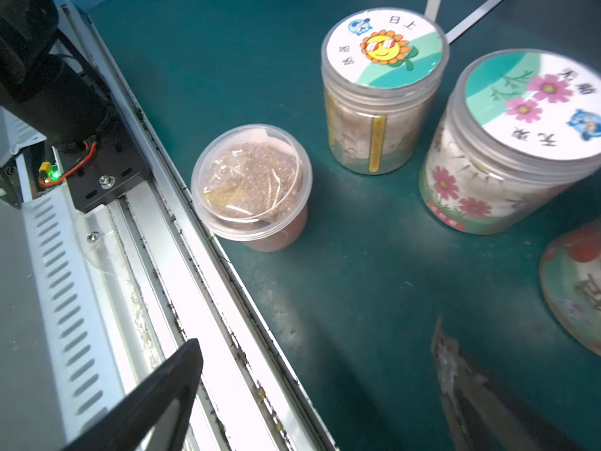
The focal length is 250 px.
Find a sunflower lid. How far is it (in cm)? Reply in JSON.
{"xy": [383, 50], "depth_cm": 17.6}
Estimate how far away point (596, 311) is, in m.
0.146
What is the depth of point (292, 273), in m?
0.205
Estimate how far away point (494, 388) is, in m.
0.069
